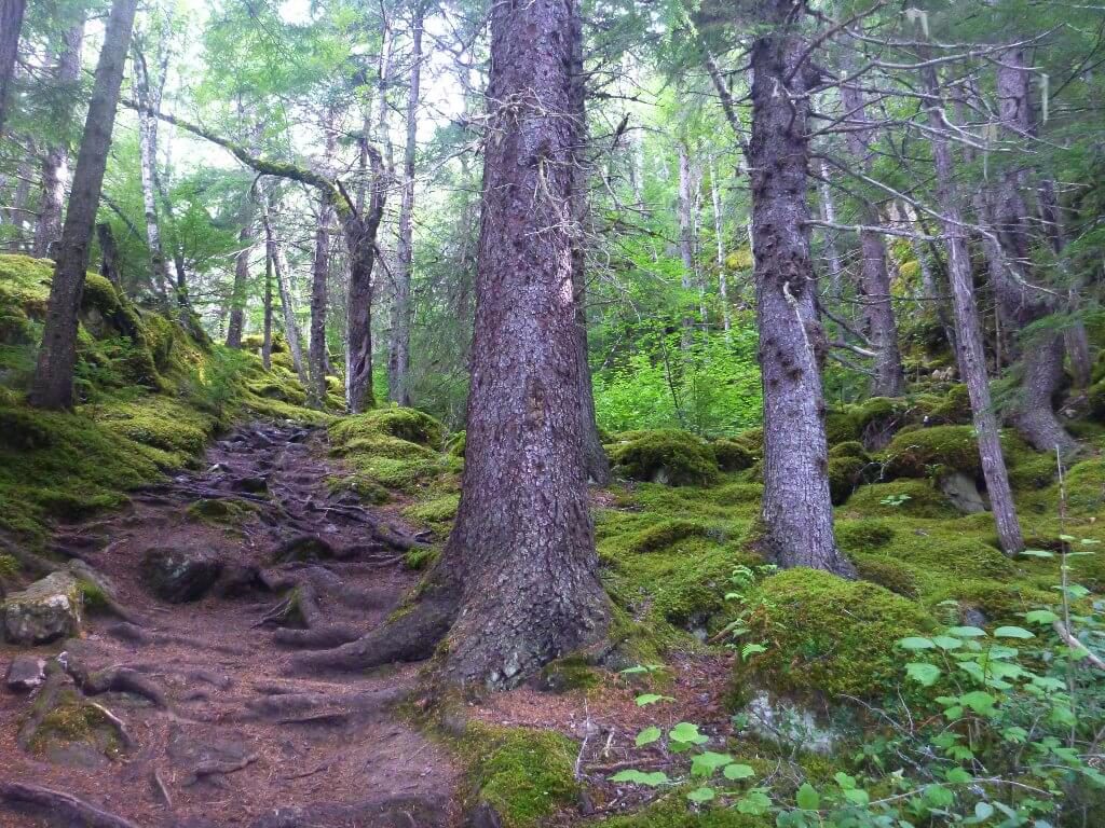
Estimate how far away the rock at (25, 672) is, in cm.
376.4
